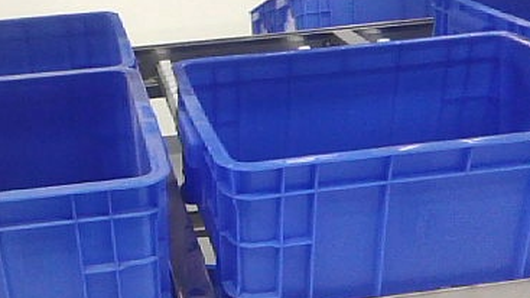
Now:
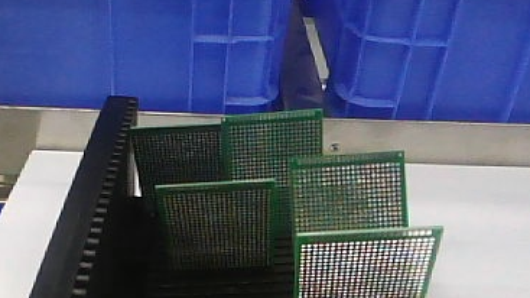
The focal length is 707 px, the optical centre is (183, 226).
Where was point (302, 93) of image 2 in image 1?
[195, 294]
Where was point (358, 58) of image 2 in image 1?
[237, 262]
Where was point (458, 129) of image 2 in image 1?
out of view
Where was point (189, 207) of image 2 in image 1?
out of view
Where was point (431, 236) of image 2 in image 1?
out of view
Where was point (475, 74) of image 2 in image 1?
[343, 260]
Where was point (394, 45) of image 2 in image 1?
[266, 248]
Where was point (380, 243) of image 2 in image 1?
out of view
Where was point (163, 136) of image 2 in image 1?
out of view
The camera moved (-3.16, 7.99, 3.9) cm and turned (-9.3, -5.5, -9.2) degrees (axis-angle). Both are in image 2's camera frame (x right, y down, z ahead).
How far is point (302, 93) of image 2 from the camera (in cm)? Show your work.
Same point in image 1: (195, 294)
Lens distortion: small
With the camera's turn undone = (195, 294) rotated by (9.3, 5.5, 9.2) degrees = (261, 186)
Disparity in y = 186 - 93 = 93 px
Pixels from centre = 186 - 226 = -40 px
Depth = (focal length * move down - pixels from centre * move ahead) / disparity = (707 * 7.99 - (-40) * 3.9) / 93 = (5648.93 - (-156)) / 93 = 5804.93 / 93 = 62.4 cm
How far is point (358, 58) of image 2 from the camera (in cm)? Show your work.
Same point in image 1: (237, 262)
Lens distortion: small
With the camera's turn undone = (237, 262) rotated by (9.3, 5.5, 9.2) degrees = (309, 161)
Disparity in y = 161 - 58 = 103 px
Pixels from centre = 161 - 226 = -65 px
Depth = (focal length * move down - pixels from centre * move ahead) / disparity = (707 * 7.99 - (-65) * 3.9) / 103 = (5648.93 - (-253.5)) / 103 = 5902.43 / 103 = 57.3 cm
